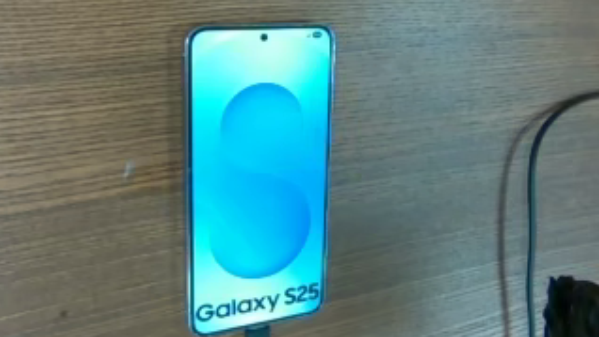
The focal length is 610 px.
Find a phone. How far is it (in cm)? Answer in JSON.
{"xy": [260, 68], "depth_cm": 27.3}
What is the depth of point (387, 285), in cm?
33.7
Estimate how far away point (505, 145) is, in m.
0.354
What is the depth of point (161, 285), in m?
0.281
